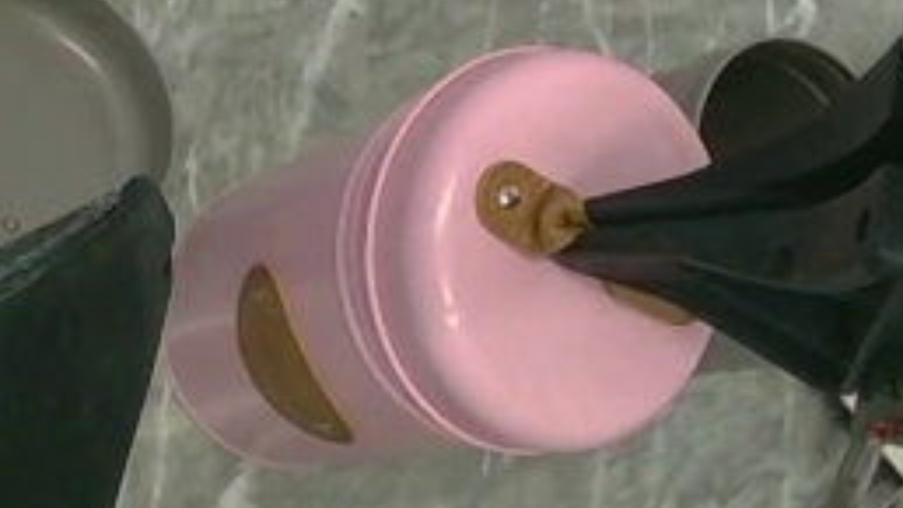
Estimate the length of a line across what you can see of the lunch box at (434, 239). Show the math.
Actual span ≈ 9.1 cm
Edges: (428, 89), (443, 443)
Span in the image = √((443 − 428)² + (443 − 89)²) = 354 px
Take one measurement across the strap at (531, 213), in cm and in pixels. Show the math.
Actual span ≈ 2.9 cm
Edges: (476, 183), (577, 238)
Span in the image = √((577 − 476)² + (238 − 183)²) = 115 px
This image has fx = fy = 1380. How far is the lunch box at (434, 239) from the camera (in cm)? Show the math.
Distance from the camera = focal length × actual span / span in the image = 1380 × 9.1 / 354 = 35.5 cm
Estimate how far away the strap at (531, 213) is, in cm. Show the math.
Distance from the camera = focal length × actual span / span in the image = 1380 × 2.9 / 115 = 34.8 cm
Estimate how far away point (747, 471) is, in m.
0.60
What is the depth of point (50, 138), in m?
0.45
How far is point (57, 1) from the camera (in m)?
0.46
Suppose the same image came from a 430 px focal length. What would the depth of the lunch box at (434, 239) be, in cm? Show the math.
Distance from the camera = focal length × actual span / span in the image = 430 × 9.1 / 354 = 11.1 cm
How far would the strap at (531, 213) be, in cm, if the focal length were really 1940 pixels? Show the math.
Distance from the camera = focal length × actual span / span in the image = 1940 × 2.9 / 115 = 48.9 cm
